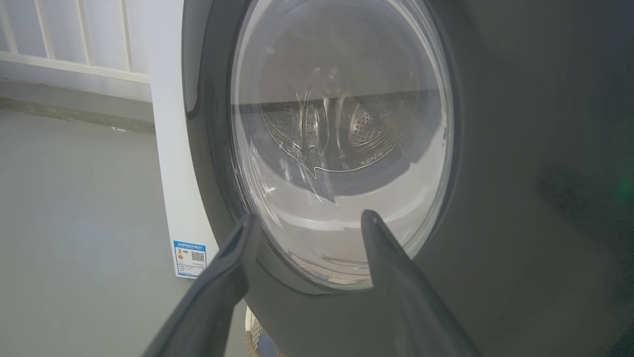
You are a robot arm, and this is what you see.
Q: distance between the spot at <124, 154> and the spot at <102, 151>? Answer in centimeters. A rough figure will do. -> 9 centimeters
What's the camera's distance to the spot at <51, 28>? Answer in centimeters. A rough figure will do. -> 101 centimeters
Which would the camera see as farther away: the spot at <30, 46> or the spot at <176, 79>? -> The spot at <30, 46>
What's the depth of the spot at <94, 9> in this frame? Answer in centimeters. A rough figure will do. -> 99 centimeters
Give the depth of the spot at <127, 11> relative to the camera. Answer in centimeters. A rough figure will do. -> 101 centimeters
